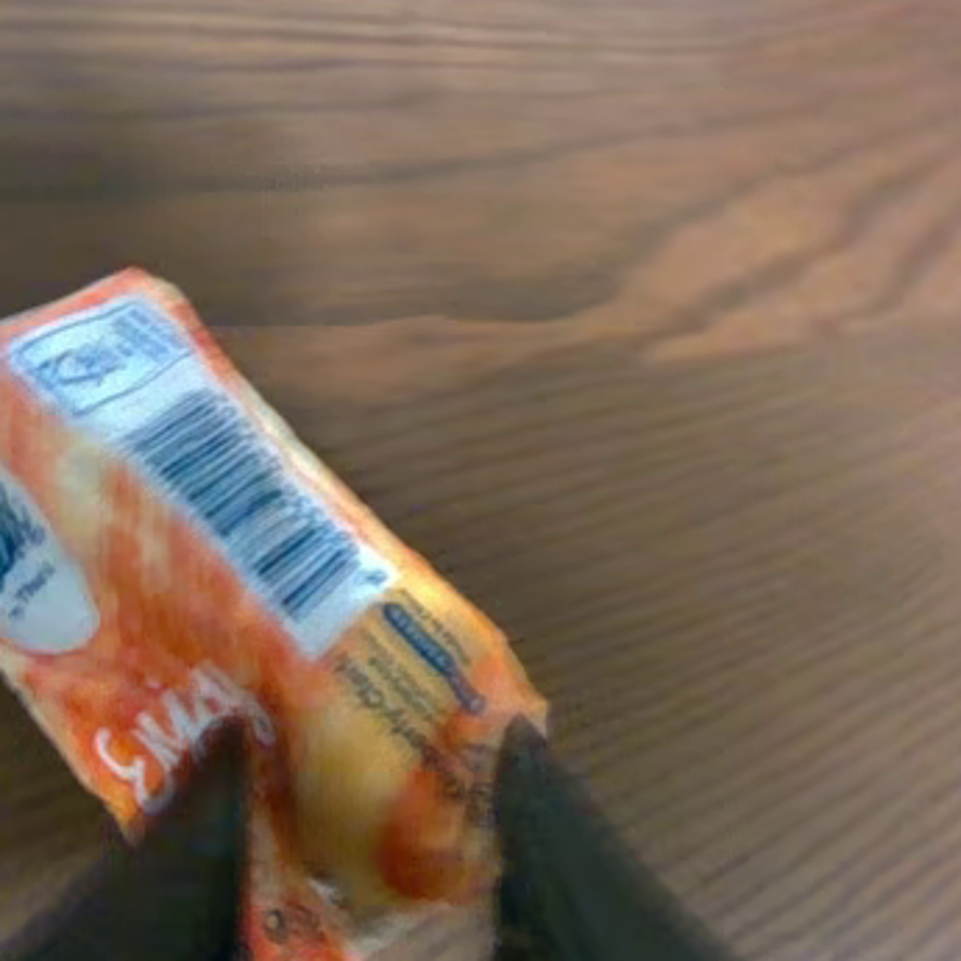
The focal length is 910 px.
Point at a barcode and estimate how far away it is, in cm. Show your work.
Pixel: (291, 550)
Opposite edges: (165, 410), (331, 590)
Size in pixels = √((331 − 165)² + (590 − 410)²) = 245 px
Physical size ≈ 2.5 cm
Depth = focal length × physical size / size in pixels = 910 × 2.5 / 245 = 9.3 cm
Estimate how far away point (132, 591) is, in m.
0.094
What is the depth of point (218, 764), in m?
0.086
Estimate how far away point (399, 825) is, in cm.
8.2
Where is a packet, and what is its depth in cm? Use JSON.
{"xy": [179, 586], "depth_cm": 8.9}
